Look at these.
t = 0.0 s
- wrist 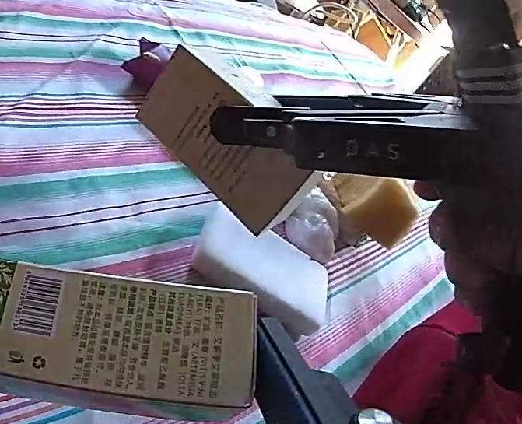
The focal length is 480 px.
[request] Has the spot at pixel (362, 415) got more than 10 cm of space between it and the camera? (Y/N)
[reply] N
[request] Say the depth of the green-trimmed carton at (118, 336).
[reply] 10.7 cm
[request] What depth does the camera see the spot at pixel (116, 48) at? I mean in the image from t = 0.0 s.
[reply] 40.2 cm
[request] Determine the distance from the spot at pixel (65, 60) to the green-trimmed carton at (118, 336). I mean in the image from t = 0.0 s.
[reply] 31.0 cm
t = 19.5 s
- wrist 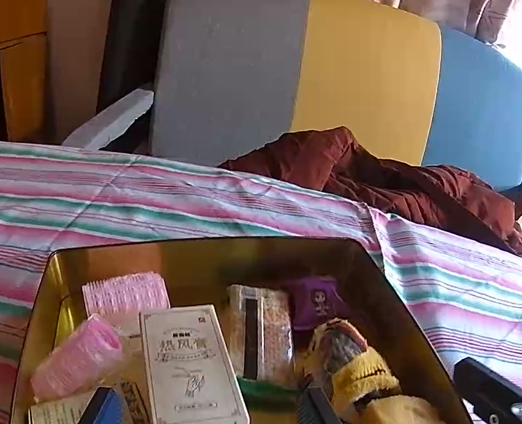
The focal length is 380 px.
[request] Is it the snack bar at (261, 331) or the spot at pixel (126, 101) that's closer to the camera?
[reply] the snack bar at (261, 331)
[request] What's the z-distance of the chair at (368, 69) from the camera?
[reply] 96.9 cm
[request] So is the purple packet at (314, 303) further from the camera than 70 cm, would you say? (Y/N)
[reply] N
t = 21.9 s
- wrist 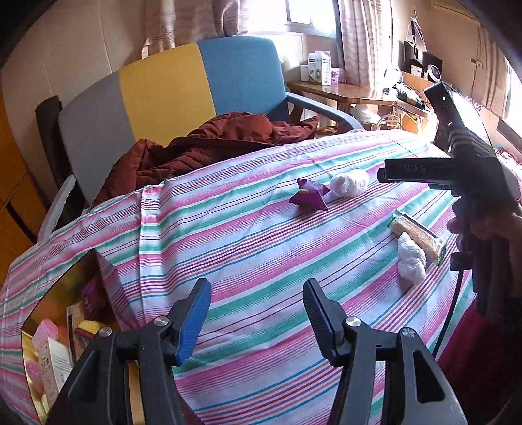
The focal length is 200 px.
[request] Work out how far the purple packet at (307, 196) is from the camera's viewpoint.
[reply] 28.7 cm
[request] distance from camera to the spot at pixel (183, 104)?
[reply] 70.9 cm
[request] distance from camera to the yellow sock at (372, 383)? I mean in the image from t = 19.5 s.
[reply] 22.7 cm
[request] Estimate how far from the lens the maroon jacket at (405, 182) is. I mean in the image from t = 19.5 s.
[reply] 66.8 cm
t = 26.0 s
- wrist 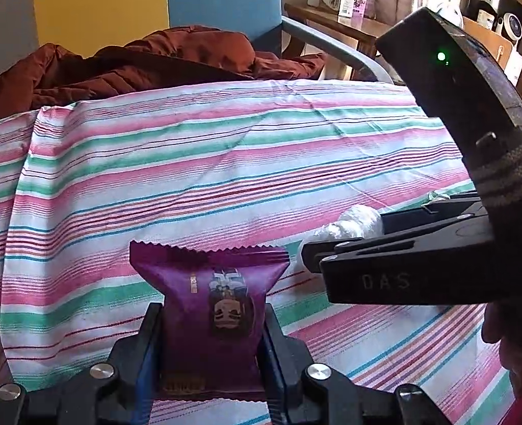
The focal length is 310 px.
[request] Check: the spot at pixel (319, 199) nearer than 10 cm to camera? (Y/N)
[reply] N
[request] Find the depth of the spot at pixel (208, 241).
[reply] 21.9 cm
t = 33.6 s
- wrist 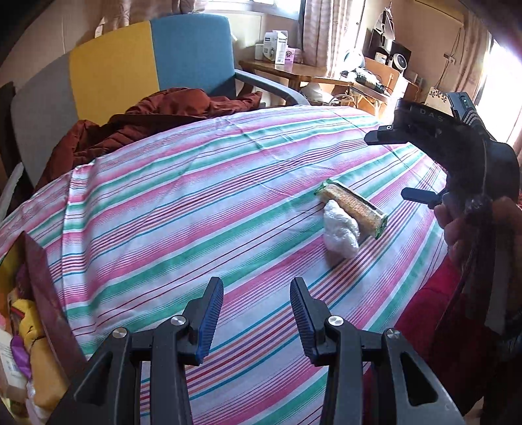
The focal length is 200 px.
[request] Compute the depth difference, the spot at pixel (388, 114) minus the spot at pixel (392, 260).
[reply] 143.6 cm
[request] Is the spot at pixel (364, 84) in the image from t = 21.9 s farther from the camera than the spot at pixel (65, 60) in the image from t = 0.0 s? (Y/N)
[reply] Y
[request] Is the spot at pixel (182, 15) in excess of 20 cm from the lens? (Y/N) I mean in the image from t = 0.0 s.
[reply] Y
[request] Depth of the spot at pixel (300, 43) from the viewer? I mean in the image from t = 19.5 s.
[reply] 96.3 cm
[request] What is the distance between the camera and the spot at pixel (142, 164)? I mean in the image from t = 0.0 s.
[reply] 32.9 cm
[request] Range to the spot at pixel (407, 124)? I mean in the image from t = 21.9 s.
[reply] 140.1 cm
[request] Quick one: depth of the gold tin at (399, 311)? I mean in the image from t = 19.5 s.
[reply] 28.7 cm
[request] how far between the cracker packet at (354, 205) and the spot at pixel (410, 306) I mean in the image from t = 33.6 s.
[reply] 14.5 cm
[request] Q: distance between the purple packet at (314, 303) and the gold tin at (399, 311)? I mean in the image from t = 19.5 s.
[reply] 7.1 cm
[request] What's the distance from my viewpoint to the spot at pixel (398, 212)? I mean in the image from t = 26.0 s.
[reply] 21.2 cm
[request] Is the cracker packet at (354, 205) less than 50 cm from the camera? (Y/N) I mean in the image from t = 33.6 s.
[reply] Y
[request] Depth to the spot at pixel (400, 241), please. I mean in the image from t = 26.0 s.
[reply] 11.8 cm
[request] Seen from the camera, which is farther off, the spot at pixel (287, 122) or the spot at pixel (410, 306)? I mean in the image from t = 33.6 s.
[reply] the spot at pixel (287, 122)
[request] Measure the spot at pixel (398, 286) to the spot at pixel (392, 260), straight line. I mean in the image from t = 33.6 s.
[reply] 3.7 cm
